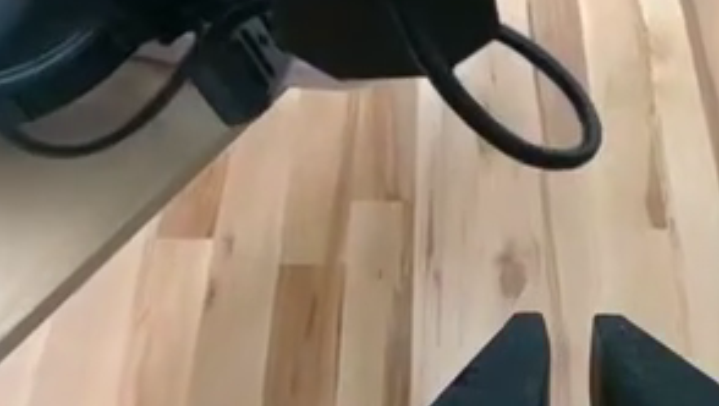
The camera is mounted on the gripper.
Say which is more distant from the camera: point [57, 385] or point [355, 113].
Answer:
Point [355, 113]
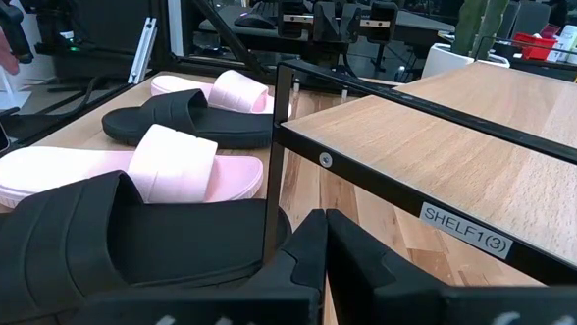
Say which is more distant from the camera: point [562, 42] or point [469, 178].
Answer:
Point [562, 42]
